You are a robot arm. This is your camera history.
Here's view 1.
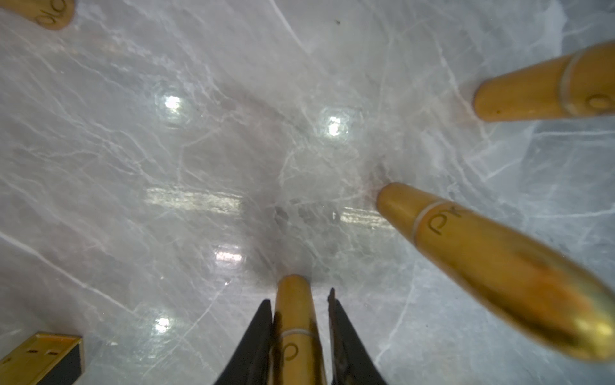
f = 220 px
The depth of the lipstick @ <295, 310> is 0.09 meters.
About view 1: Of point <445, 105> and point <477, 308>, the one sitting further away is point <477, 308>.
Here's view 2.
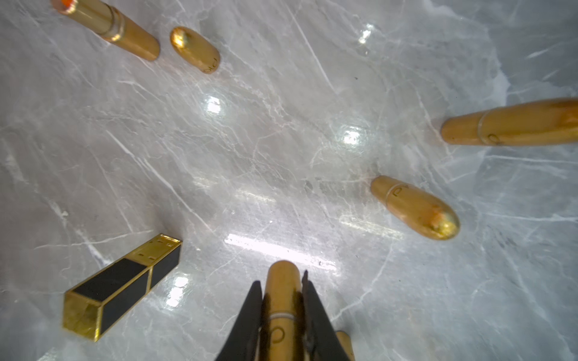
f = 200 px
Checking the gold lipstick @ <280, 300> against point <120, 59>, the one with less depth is the gold lipstick @ <280, 300>.
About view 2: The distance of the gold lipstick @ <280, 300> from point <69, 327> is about 0.13 meters.
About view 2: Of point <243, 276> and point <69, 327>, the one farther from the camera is point <243, 276>.
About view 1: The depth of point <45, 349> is 0.10 meters.
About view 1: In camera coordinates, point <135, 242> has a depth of 0.10 meters.
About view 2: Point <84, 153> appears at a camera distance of 0.18 meters.
